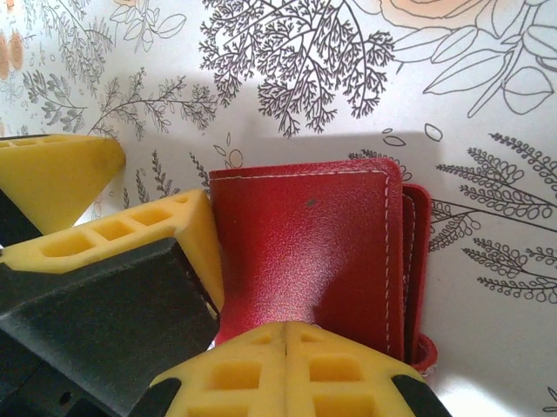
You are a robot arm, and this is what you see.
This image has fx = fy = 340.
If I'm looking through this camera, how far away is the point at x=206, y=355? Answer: It's 0.071 meters away.
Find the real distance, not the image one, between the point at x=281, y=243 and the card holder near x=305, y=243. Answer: It comes to 0.008 meters.
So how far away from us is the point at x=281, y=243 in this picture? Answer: Approximately 0.095 meters.
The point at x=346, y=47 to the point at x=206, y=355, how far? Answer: My estimate is 0.089 meters.
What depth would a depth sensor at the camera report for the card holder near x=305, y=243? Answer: It's 0.090 meters away.
